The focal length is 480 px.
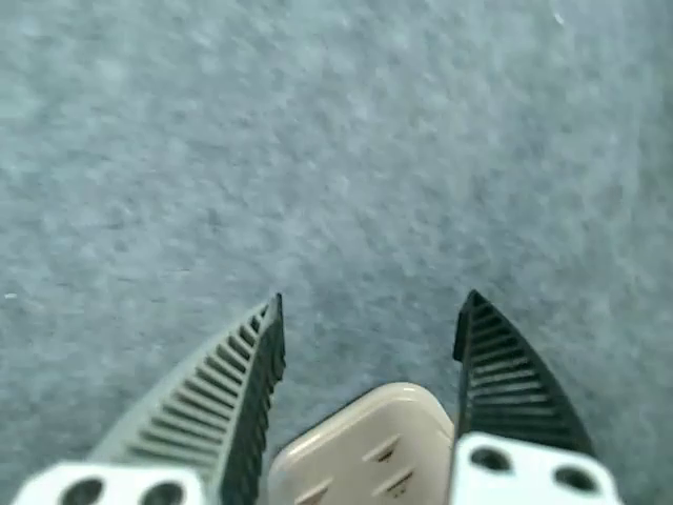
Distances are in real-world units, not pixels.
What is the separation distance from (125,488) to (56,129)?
118mm

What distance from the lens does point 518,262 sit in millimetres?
168

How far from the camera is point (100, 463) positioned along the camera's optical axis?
3.05 inches

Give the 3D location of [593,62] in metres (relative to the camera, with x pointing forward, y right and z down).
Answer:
(0.154, 0.086, -0.059)

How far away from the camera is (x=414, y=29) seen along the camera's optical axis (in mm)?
147

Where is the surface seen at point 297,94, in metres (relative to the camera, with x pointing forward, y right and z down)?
(0.149, -0.009, -0.048)

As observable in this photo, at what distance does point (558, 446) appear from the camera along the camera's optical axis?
0.08 metres

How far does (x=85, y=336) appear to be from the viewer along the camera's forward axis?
16.5cm

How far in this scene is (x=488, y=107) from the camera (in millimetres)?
154

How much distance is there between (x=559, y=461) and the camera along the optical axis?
74 millimetres

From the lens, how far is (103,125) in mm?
148

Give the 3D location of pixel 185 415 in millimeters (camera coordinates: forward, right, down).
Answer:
(90, -26, 31)

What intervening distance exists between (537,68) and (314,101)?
0.235 ft

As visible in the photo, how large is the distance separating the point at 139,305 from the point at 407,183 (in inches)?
3.89

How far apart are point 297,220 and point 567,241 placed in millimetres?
95

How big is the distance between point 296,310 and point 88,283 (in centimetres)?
6.9

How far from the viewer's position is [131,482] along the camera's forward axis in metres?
0.07

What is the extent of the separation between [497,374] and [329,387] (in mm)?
85
